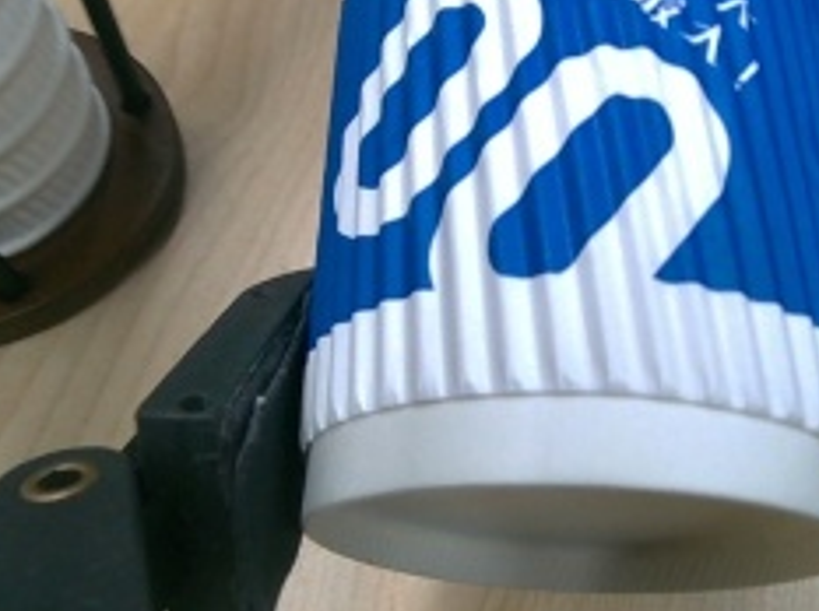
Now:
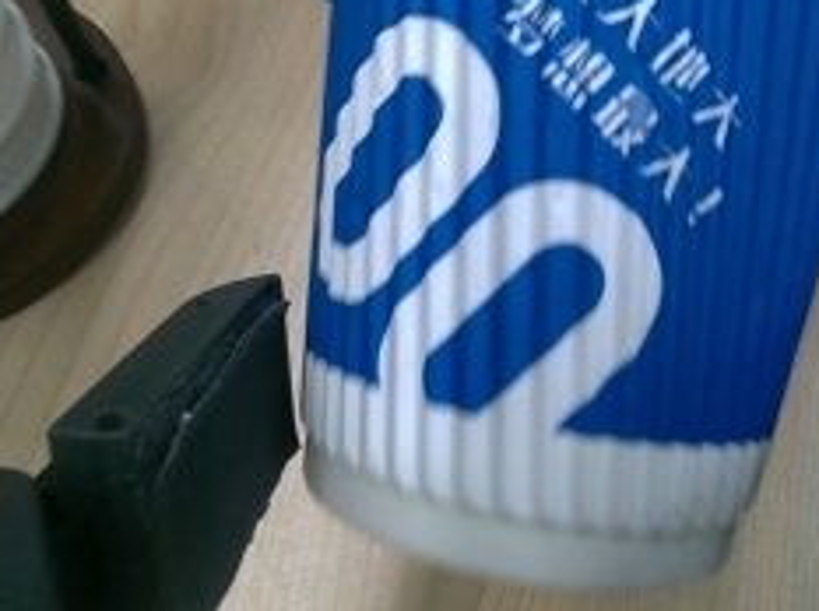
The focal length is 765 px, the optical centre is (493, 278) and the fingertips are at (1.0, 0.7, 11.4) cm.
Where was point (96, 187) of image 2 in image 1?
[137, 211]
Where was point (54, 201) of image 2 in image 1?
[99, 222]
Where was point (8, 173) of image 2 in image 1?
[61, 195]
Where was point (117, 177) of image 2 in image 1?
[157, 201]
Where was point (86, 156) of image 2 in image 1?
[129, 181]
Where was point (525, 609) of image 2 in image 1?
[528, 608]
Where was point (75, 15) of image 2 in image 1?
[125, 51]
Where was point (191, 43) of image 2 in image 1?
[225, 83]
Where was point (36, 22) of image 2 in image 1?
[94, 61]
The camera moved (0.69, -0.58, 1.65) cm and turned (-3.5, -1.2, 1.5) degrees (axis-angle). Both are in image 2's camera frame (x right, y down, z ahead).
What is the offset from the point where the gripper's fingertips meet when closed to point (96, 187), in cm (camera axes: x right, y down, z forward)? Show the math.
Same point in image 1: (137, 211)
Lens distortion: small
Corrected for the turn = (137, 211) rotated by (3.5, 1.2, -1.5) degrees = (152, 174)
Parallax in x = 152 - 96 = 56 px
Pixels from centre = 152 - 493 = -341 px
Depth = (focal length · move right - pixels from centre · move ahead) / parallax = (765 · 0.69 - (-341) · 1.65) / 56 = (527.85 - (-562.65)) / 56 = 1090.5 / 56 = 19.5 cm
Right of the camera = (x - centre x) · depth / focal length = (96 - 493) · 19.5 / 765 = -10.1 cm
Down from the camera = (y - centre y) · depth / focal length = (187 - 278) · 19.5 / 765 = -2.3 cm
From the fingertips = (right, down, depth) - fingertips = (-10.1, -2.3, 19.5) - (1.0, 0.7, 11.4) = (-11.1, -3.0, 8.1) cm
Between the fingers? no
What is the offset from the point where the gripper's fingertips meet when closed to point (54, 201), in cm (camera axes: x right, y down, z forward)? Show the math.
Same point in image 1: (99, 222)
Lens distortion: small
Corrected for the turn = (99, 222) rotated by (3.5, 1.2, -1.5) degrees = (115, 186)
Parallax in x = 115 - 54 = 61 px
Pixels from centre = 115 - 493 = -378 px
Depth = (focal length · move right - pixels from centre · move ahead) / parallax = (765 · 0.69 - (-378) · 1.65) / 61 = (527.85 - (-623.7)) / 61 = 1151.55 / 61 = 18.9 cm
Right of the camera = (x - centre x) · depth / focal length = (54 - 493) · 18.9 / 765 = -10.8 cm
Down from the camera = (y - centre y) · depth / focal length = (201 - 278) · 18.9 / 765 = -1.9 cm
From the fingertips = (right, down, depth) - fingertips = (-10.8, -1.9, 18.9) - (1.0, 0.7, 11.4) = (-11.8, -2.6, 7.5) cm
Between the fingers? no
